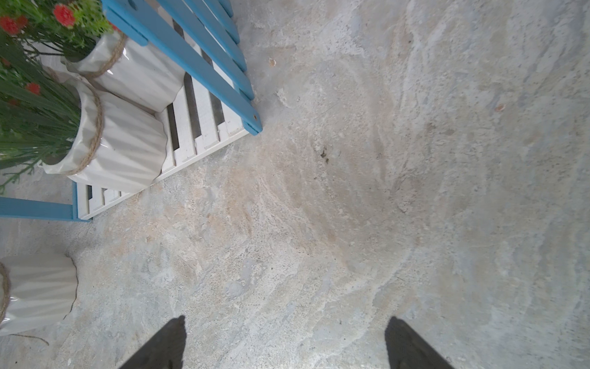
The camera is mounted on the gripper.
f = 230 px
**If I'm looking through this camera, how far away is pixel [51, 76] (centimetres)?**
about 19.1 centimetres

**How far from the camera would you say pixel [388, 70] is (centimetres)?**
about 20.8 centimetres

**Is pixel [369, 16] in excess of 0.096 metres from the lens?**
yes

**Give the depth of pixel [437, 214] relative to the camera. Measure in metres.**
about 0.178 metres

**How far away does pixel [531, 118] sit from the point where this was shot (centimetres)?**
about 16.8 centimetres

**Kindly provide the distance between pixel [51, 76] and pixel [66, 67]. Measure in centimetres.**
about 3.0 centimetres

